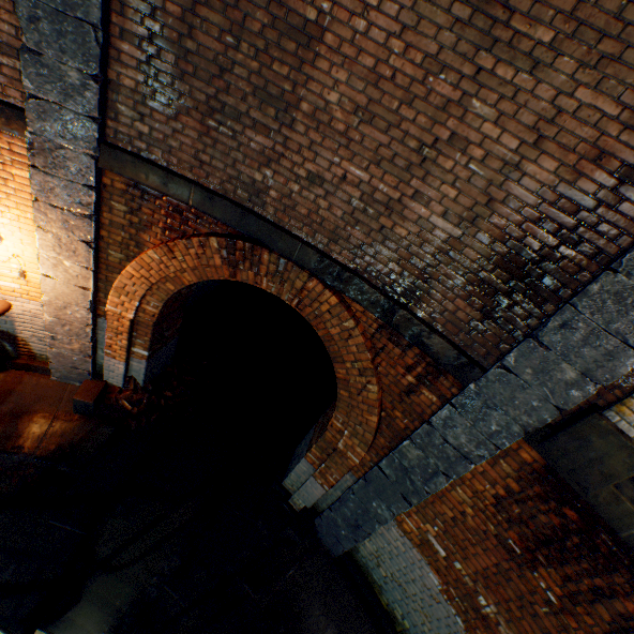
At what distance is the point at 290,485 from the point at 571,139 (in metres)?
6.36

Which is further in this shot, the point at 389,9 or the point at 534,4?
the point at 389,9

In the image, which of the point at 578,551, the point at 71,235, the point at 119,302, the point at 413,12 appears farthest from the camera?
the point at 119,302

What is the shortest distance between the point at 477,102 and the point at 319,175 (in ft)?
4.98

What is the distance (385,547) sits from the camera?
17.3ft

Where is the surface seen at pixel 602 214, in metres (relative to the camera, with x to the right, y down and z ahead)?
(2.25, -0.81, 2.79)

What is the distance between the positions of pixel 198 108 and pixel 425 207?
8.28ft

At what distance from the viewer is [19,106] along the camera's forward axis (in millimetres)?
3517

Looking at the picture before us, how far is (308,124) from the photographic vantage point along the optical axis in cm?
342

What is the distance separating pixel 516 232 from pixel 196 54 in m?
3.41

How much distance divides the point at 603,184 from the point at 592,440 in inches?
83.3

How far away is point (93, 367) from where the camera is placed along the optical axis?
596 centimetres

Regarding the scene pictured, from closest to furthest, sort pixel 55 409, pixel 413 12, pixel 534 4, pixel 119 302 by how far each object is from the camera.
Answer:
1. pixel 534 4
2. pixel 413 12
3. pixel 119 302
4. pixel 55 409

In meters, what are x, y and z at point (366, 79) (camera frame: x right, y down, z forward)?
(0.44, -2.12, 3.11)

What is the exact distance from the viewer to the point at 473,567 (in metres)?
4.25

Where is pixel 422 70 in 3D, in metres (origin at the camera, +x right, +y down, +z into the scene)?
(0.88, -2.08, 2.95)

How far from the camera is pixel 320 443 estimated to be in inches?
219

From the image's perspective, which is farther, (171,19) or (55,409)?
(55,409)

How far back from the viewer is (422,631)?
16.2ft

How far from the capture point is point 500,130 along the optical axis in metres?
2.92

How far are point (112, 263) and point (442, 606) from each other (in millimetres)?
6553

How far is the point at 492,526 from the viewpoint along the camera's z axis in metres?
4.01

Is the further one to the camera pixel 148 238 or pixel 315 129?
pixel 148 238
